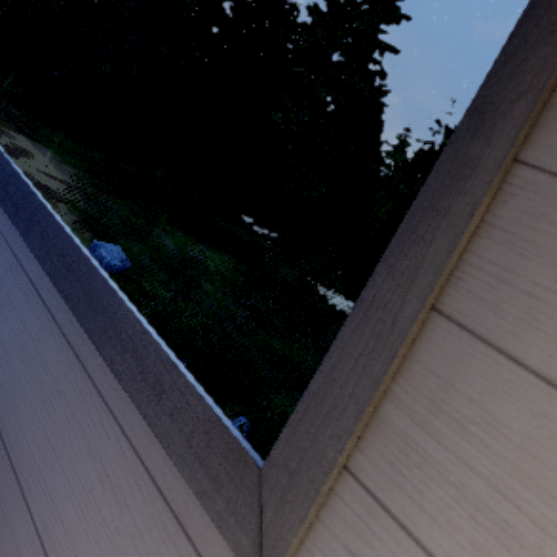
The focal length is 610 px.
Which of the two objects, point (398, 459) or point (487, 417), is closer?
point (487, 417)

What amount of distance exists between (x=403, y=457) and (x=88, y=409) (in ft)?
2.14

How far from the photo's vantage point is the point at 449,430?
2.38ft

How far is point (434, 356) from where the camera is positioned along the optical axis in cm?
76

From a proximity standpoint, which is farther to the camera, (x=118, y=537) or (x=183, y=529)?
(x=118, y=537)

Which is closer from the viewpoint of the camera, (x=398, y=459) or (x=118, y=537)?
(x=398, y=459)

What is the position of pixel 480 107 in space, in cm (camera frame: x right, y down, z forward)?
(28, -23, 79)

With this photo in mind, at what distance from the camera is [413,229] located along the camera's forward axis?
81 cm

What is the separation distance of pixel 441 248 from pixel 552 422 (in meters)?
0.24

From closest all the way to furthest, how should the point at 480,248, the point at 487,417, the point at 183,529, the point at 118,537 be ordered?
the point at 487,417 < the point at 480,248 < the point at 183,529 < the point at 118,537

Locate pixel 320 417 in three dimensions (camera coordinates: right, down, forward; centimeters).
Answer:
(6, 17, 83)

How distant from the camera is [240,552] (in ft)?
2.81

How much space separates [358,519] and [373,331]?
21 cm

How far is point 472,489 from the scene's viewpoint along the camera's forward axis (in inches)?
27.2

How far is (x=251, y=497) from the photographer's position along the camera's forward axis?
0.87 metres

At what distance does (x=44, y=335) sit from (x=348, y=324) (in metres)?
0.79

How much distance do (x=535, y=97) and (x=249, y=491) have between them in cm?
63

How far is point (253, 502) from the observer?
2.83 feet

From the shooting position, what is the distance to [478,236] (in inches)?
29.9

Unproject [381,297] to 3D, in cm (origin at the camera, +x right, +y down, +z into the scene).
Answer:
(14, 2, 81)

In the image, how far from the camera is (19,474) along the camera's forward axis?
1.28m

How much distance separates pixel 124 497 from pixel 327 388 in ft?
1.37

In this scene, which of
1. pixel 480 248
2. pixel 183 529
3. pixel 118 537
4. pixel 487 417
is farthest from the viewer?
pixel 118 537
